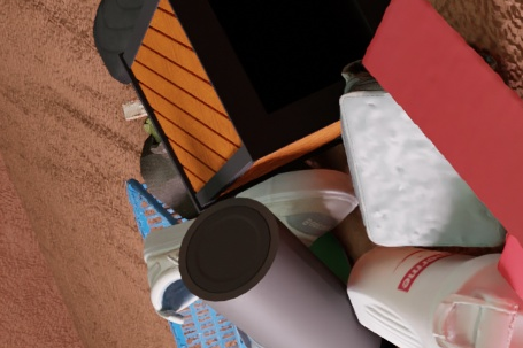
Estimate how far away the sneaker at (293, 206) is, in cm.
92.0
